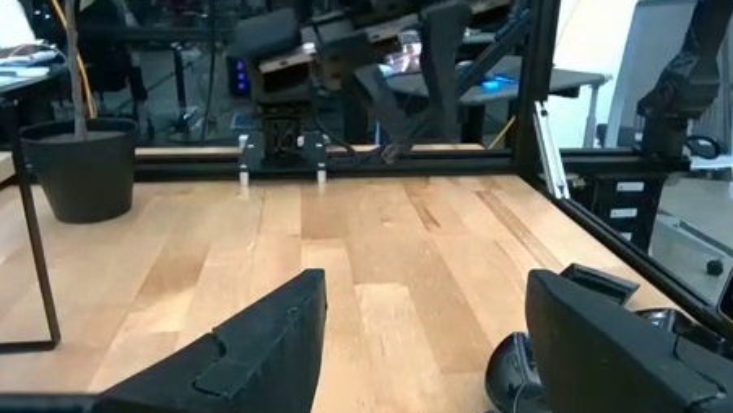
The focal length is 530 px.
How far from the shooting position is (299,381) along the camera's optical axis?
84 mm

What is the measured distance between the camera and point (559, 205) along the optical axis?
69.6cm

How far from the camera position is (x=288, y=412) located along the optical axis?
0.08 meters

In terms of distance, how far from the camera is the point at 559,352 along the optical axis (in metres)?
0.09

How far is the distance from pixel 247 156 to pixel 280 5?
22.0 centimetres

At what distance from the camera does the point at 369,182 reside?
0.77 meters

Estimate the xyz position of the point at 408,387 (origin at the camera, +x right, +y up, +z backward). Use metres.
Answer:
(0.029, -0.123, -0.357)

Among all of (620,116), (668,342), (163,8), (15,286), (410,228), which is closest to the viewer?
(668,342)

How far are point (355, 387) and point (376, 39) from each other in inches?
8.99

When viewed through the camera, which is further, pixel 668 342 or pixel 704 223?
pixel 704 223

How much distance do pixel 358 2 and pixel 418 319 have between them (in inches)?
9.83

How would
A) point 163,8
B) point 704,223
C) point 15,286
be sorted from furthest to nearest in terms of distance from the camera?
point 163,8, point 704,223, point 15,286

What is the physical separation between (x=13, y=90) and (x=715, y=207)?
319.1cm

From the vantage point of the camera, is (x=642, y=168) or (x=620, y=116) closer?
(x=642, y=168)

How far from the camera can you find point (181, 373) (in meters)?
0.06

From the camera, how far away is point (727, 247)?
2192 millimetres

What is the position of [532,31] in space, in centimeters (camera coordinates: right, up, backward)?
(23.0, 24.3, -72.0)

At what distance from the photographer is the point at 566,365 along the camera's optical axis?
86 mm

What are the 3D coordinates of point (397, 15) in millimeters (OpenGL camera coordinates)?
(19, 120, -328)

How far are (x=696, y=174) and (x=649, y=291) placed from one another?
1.312 feet

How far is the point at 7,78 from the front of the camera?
79.13 inches

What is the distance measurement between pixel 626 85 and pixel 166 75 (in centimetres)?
246.5

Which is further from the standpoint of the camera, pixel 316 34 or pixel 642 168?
pixel 642 168
